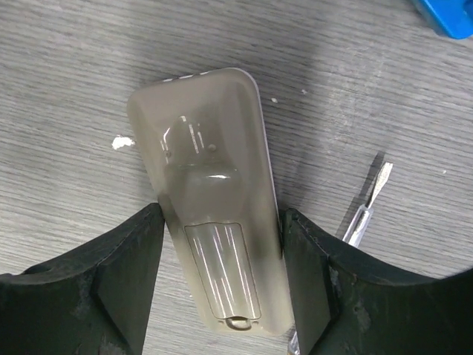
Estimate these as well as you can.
What gripper opening do I need for the beige remote?
(A) 34.1cm
(B) 17.7cm
(C) 9.2cm
(D) 4.8cm
Answer: D
Quick one: depth of the beige remote?
(A) 8.1cm
(B) 12.4cm
Answer: B
